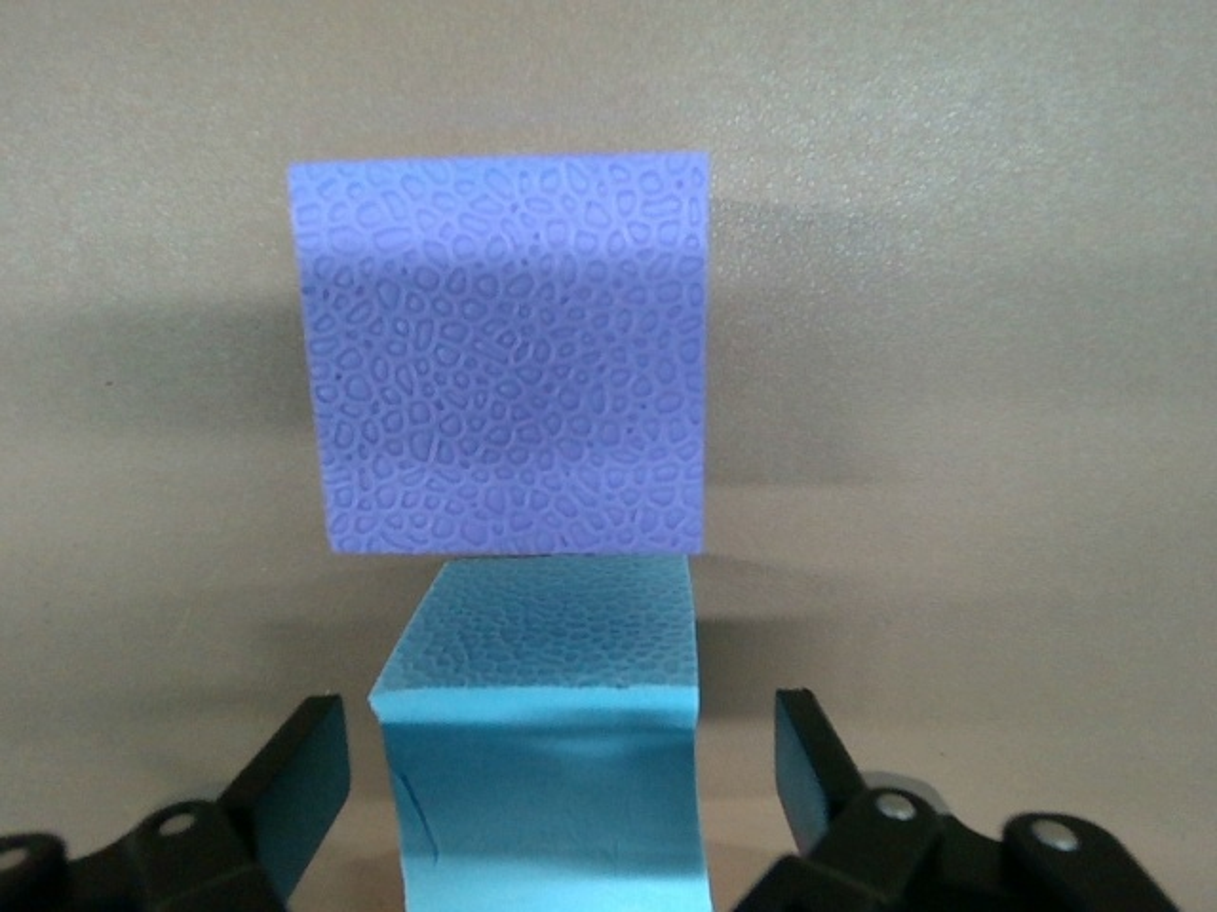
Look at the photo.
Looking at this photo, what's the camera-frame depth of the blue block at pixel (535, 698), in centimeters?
12.1

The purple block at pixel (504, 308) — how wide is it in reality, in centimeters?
5.8

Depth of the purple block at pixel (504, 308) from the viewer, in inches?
4.1

